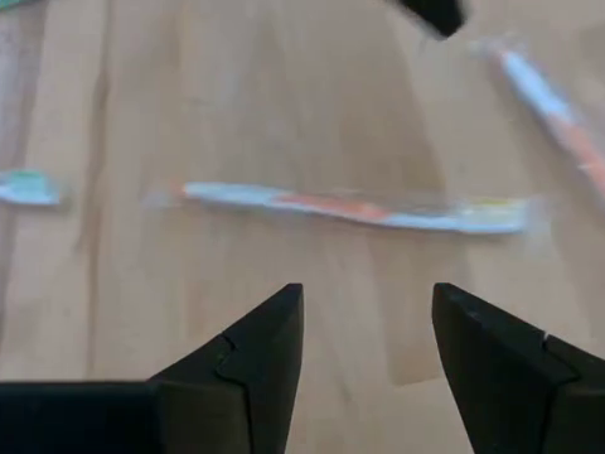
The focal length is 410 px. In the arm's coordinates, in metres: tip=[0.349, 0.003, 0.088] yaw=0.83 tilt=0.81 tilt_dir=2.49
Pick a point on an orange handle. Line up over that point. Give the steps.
Orange handle: pixel (357, 207)
Spot straight below the gripper: (369, 350)
Offset right in the picture ≈ -0.004 m
Offset up in the picture ≈ 0.072 m
Picture right, in the arm's axes = (cos(yaw), sin(yaw)) = (cos(0.83), sin(0.83)) = (0.675, 0.738)
Picture up, in the arm's axes = (-sin(yaw), cos(yaw)) = (-0.738, 0.675)
Move = offset right × picture right + offset up × picture up = -0.004 × (0.675, 0.738) + 0.072 × (-0.738, 0.675) = (-0.056, 0.046) m
Goal = tip + move = (0.349, 0.003) + (-0.056, 0.046) = (0.293, 0.049) m
Distance to move = √((-0.056)² + 0.046²) = 0.072 m
Lined up before moving (within 0.02 m)? 0.072 ≥ 0.02, so no
